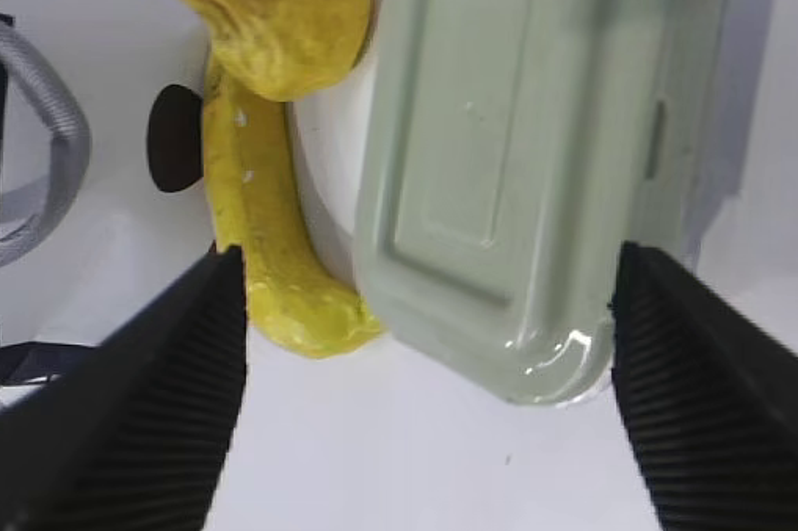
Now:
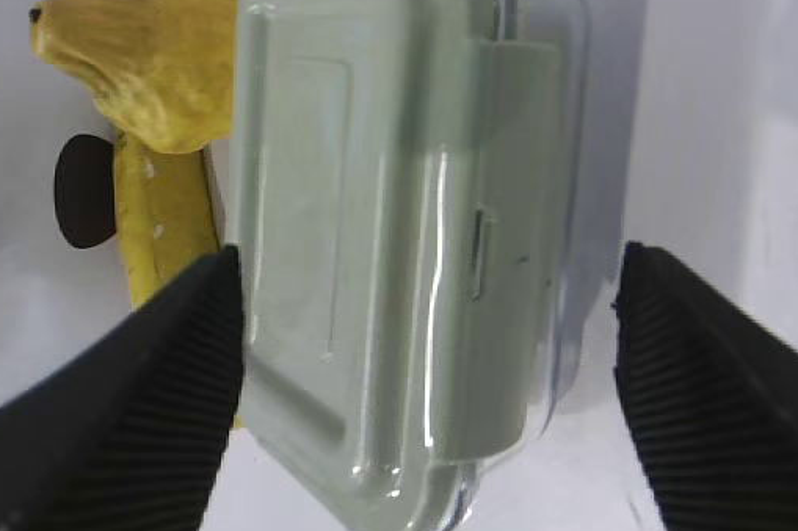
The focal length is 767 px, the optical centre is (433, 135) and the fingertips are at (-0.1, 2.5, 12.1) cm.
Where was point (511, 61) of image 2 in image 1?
out of view
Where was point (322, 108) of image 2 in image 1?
[496, 23]
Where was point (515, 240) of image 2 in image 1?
[682, 133]
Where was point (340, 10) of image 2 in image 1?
out of view
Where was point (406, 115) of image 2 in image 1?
[596, 19]
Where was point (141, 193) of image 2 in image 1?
[234, 140]
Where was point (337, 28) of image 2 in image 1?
out of view
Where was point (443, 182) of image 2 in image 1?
[630, 74]
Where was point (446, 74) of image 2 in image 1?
out of view
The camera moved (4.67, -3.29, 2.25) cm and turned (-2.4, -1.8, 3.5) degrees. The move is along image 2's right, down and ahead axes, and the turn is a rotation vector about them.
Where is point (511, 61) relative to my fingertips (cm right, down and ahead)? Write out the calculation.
Same point in image 1: out of view, so can't triangulate
Depth ≈ 14.7 cm
Right of the camera = (x − centre x) × depth / focal length = (511 − 433) × 14.7 / 767 = 1.5 cm
Down from the camera = (y − centre y) × depth / focal length = (61 − 135) × 14.7 / 767 = -1.4 cm
From the fingertips = (right, down, depth) − fingertips = (1.5, -1.4, 14.7) − (-0.1, 2.5, 12.1) = (1.6, -3.9, 2.6) cm
Would closing now pinch that exact spot? no
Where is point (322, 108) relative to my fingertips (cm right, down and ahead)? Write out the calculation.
Same point in image 1: (496, 23)
Lens distortion: small
Without the rotation = (496, 23) rotated by (2.4, 1.8, -3.5) degrees = (513, -15)
Shift in x = 513 − 322 = 191 px
Pixels from centre = 513 − 433 = 80 px
Depth = (focal length × move right − pixels from centre × move ahead) / shift = (767 × 4.67 − 80 × 2.25) / 191 = (3581.89 − 180) / 191 = 3401.89 / 191 = 17.8 cm
Right of the camera = (x − centre x) × depth / focal length = (322 − 433) × 17.8 / 767 = -2.6 cm
Down from the camera = (y − centre y) × depth / focal length = (108 − 135) × 17.8 / 767 = -0.6 cm
From the fingertips = (right, down, depth) − fingertips = (-2.6, -0.6, 17.8) − (-0.1, 2.5, 12.1) = (-2.5, -3.1, 5.7) cm
Would closing now pinch that exact spot? no
